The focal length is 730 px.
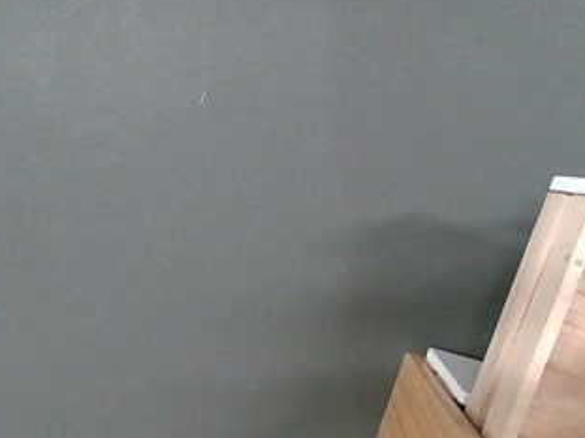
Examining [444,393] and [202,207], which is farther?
[202,207]

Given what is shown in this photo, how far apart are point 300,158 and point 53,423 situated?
294mm

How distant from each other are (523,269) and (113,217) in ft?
0.987

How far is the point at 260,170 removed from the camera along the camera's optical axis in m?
0.561

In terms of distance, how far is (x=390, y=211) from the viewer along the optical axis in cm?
57.0

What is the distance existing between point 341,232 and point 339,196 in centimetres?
2.8

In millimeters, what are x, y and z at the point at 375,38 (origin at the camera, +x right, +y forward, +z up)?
(60, 553, 133)

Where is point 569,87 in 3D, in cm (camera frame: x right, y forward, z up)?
(20.7, 56.5, 9.8)

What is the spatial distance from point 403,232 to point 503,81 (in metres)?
0.134

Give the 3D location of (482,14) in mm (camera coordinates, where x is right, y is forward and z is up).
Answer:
(139, 555, 150)

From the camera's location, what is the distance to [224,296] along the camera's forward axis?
572 millimetres

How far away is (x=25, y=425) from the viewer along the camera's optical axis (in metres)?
0.577

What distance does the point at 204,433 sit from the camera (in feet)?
1.921

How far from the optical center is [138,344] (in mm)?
574

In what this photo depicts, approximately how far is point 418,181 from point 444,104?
6.1cm

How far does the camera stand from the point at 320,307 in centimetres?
57.7

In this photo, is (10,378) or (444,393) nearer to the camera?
(444,393)

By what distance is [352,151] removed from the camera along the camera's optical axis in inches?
22.15

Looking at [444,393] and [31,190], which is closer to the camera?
[444,393]

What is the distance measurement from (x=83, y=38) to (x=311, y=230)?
0.733 ft

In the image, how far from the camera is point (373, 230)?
0.571 meters
